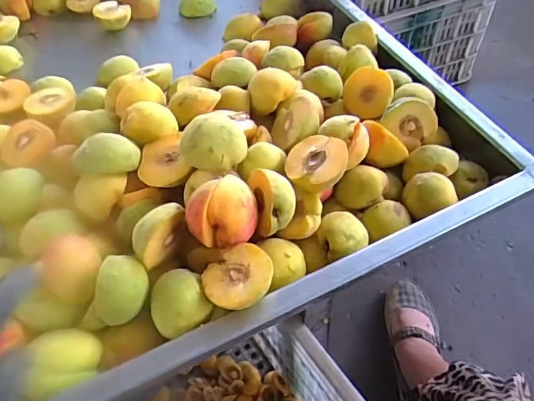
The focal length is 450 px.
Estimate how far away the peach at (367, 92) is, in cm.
56.4
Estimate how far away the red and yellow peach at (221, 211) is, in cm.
40.5
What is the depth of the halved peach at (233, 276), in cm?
38.4
